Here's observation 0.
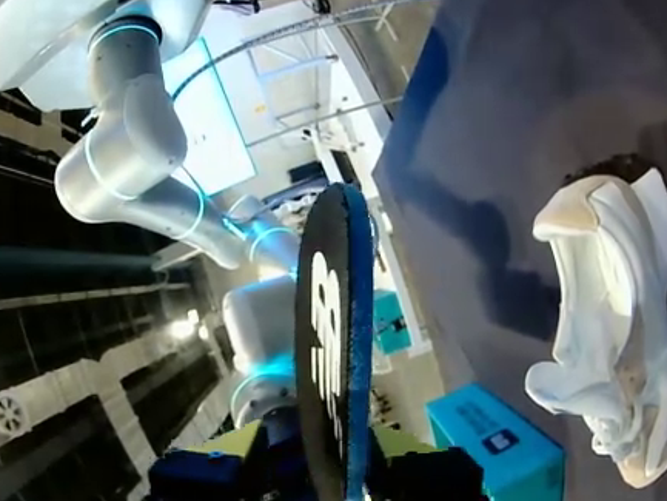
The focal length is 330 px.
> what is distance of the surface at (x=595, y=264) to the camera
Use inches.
8.2
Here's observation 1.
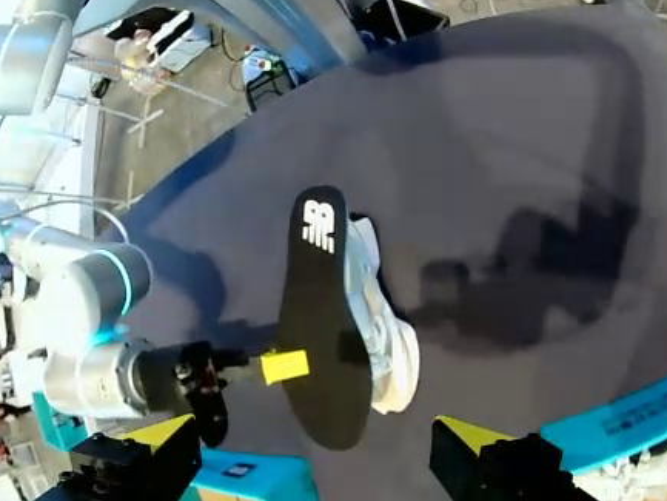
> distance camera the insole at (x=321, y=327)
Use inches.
11.3
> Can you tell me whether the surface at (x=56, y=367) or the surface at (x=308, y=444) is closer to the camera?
surface at (x=56, y=367)
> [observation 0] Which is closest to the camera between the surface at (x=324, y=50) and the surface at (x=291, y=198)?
surface at (x=324, y=50)
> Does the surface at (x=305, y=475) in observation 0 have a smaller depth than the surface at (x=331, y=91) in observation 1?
yes
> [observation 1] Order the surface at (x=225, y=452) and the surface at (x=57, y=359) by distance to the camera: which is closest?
surface at (x=57, y=359)
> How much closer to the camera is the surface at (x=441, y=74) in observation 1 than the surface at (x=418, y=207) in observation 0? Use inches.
11.4
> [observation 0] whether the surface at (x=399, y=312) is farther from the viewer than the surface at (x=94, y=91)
yes
